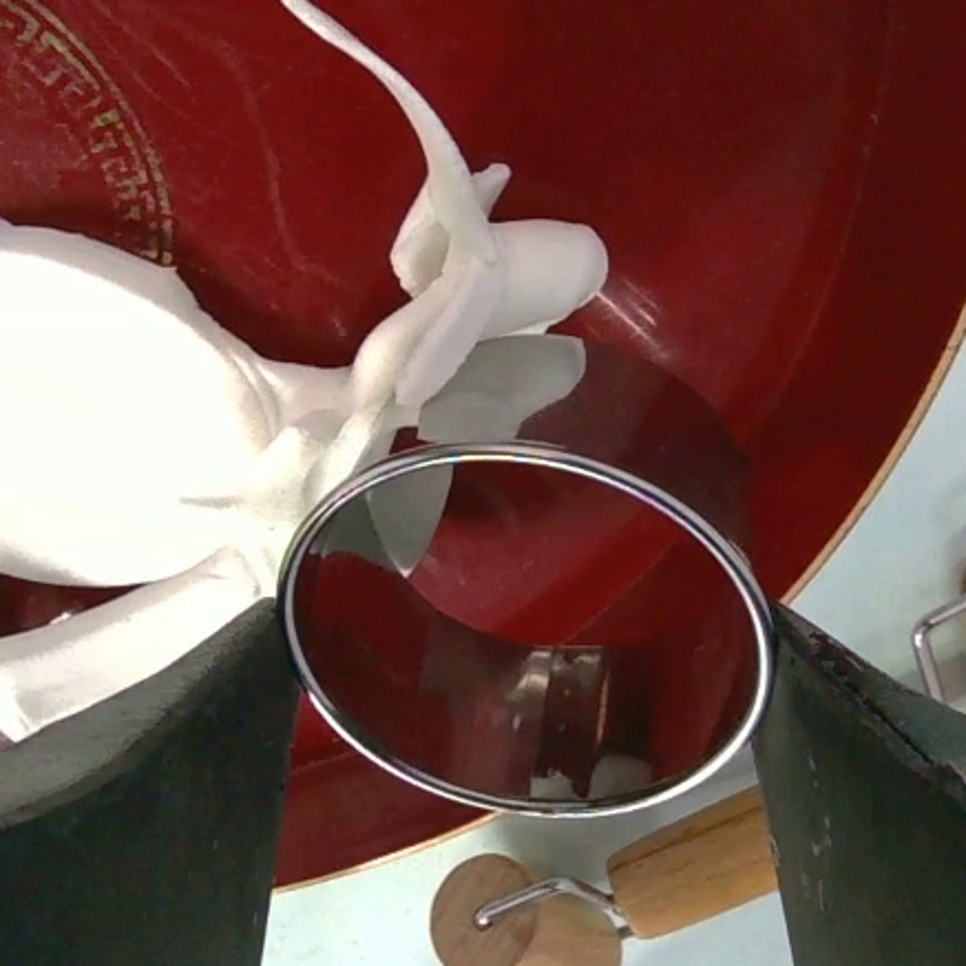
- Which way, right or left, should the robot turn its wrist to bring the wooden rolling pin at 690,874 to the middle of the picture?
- Right.
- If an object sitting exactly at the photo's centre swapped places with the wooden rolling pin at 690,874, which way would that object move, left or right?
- Right.
